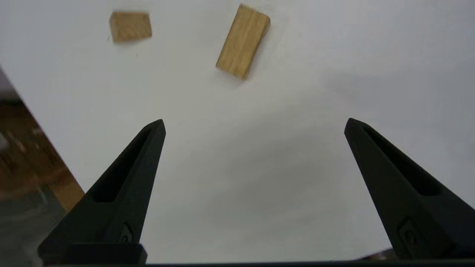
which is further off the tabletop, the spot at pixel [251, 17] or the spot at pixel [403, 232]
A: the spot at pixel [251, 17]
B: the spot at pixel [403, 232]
B
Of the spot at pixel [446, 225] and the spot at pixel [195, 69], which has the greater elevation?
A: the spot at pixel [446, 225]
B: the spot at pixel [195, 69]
A
